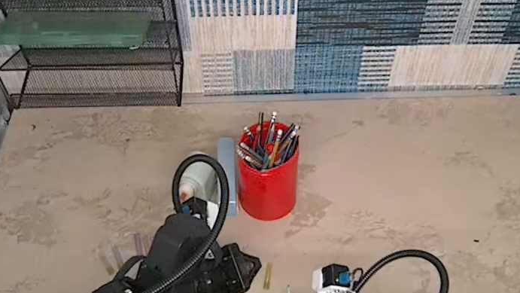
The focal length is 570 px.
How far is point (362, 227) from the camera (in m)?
1.03
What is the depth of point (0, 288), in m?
0.96
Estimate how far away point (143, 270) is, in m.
0.67
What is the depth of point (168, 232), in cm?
65.6
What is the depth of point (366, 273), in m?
0.76
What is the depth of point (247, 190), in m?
0.98
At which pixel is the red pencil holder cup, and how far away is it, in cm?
(268, 151), 96.4 cm
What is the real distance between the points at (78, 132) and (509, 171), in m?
0.87
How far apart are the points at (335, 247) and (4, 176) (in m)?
0.65
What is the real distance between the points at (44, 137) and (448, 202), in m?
0.81
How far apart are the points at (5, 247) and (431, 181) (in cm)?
79.7
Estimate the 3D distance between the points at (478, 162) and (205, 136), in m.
0.54
